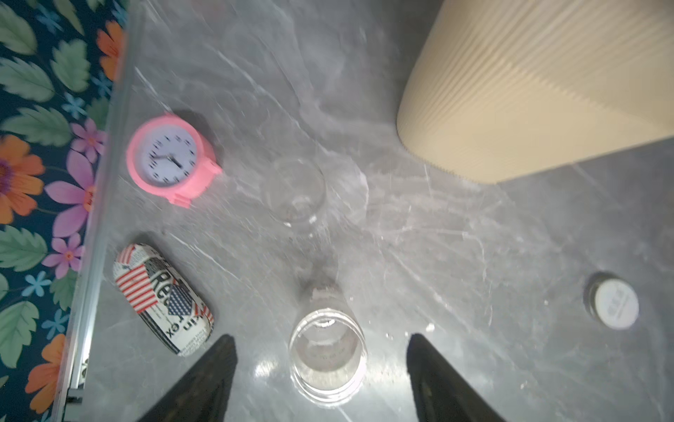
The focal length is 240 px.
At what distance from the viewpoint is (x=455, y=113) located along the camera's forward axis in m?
0.259

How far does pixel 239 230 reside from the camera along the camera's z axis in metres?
0.346

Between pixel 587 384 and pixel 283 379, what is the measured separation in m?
0.428

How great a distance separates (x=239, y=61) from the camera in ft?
1.260

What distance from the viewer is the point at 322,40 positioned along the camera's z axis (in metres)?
0.394

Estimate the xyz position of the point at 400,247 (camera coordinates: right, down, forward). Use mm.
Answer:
(112, 49, 350)

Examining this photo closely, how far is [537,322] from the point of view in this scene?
341mm

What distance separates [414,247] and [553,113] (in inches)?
8.08

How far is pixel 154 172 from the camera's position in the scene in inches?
12.71

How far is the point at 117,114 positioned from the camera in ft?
1.223

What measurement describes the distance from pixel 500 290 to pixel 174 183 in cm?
48.8

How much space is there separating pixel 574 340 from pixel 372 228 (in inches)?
12.89

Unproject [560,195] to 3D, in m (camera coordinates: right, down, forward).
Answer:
(0.369, -0.025, 0.369)

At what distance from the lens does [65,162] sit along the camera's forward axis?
34.1 cm

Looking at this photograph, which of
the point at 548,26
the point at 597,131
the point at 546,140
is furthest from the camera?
the point at 546,140

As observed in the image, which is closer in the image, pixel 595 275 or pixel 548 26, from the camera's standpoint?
pixel 548 26

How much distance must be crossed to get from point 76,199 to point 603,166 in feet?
2.690

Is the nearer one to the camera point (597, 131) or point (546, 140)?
point (597, 131)

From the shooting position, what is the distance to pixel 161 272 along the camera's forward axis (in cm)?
30.7

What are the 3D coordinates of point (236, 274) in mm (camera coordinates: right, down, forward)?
(-128, 83, 338)

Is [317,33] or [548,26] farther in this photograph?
[317,33]

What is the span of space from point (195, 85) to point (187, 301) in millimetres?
308

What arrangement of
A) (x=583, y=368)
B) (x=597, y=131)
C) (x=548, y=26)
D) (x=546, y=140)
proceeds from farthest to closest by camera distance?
(x=583, y=368), (x=546, y=140), (x=597, y=131), (x=548, y=26)
